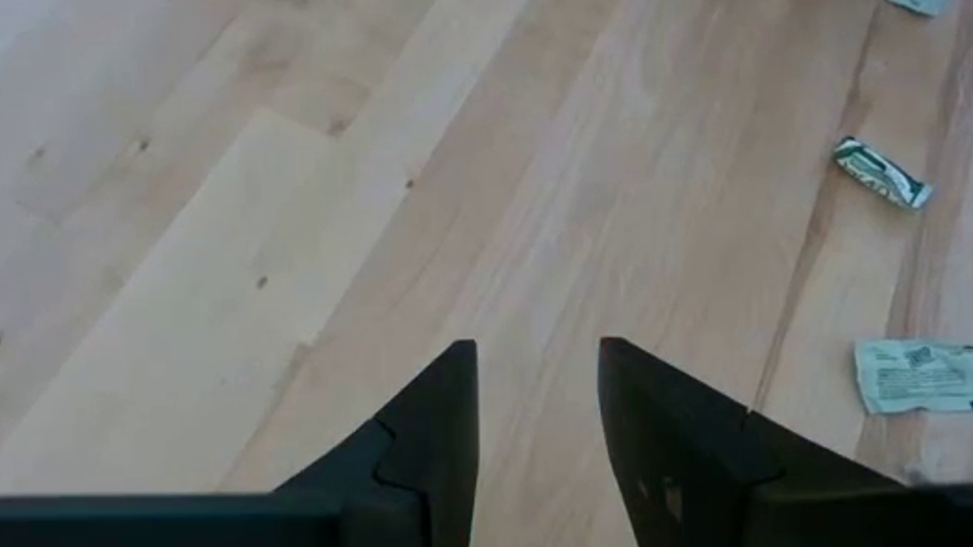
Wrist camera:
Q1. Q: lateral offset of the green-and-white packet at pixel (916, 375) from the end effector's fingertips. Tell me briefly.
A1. Close to 7.4 inches right.

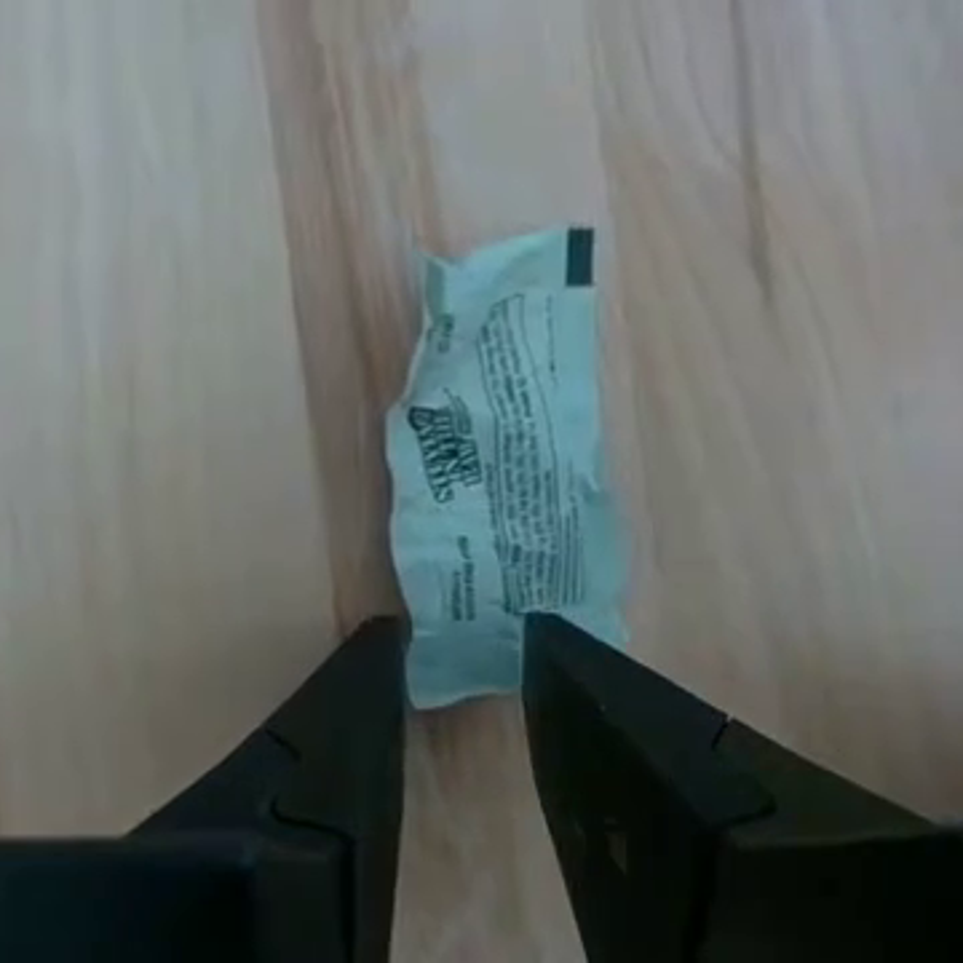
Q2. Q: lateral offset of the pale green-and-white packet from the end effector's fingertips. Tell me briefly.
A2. Close to 0.2 inches right.

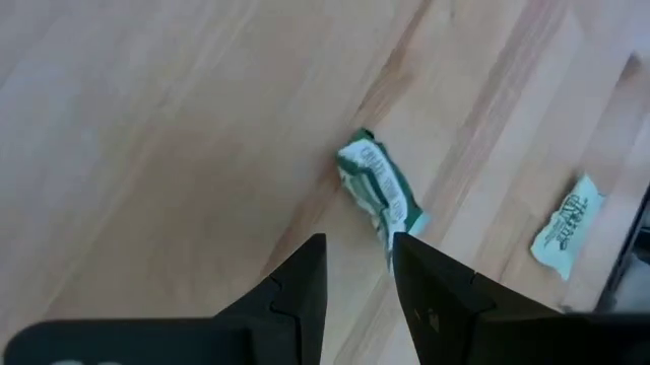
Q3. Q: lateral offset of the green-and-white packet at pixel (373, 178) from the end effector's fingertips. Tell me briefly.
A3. Close to 0.2 inches right.

